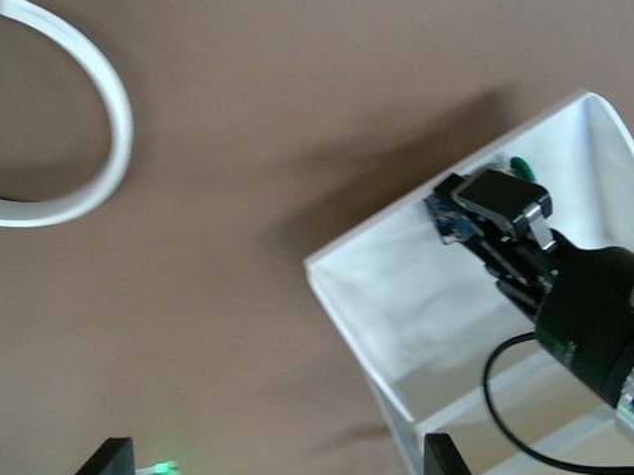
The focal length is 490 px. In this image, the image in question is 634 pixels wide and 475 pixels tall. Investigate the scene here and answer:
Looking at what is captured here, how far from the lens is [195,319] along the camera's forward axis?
19.54 inches

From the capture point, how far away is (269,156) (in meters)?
0.419

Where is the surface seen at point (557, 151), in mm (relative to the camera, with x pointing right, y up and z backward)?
(192, 69, -396)

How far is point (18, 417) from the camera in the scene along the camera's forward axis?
50.7cm

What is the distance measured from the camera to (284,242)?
47.3cm

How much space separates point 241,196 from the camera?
0.433 metres

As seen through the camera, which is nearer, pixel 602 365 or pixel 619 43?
pixel 602 365

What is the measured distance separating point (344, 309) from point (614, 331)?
0.733 ft

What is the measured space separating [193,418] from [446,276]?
0.347 m

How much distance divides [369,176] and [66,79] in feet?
0.838

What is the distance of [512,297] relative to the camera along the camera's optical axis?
334 mm

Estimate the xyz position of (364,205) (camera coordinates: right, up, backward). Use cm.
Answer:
(4.5, 3.0, -47.3)

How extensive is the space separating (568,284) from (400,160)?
0.696ft

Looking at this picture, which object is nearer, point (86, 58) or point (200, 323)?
point (86, 58)

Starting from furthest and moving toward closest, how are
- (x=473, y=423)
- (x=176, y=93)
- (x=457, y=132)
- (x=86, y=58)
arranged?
(x=457, y=132)
(x=473, y=423)
(x=176, y=93)
(x=86, y=58)

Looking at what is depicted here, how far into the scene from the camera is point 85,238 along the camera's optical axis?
416 mm

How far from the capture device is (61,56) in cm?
33.8

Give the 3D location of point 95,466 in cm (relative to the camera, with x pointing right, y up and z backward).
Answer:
(-5.8, -6.0, -12.5)

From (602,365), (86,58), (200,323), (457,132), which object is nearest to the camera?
(602,365)

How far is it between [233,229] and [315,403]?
292mm

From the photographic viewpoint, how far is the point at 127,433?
0.562 metres

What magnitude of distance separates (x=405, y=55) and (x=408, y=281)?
192 mm

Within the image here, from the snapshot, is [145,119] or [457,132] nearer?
[145,119]
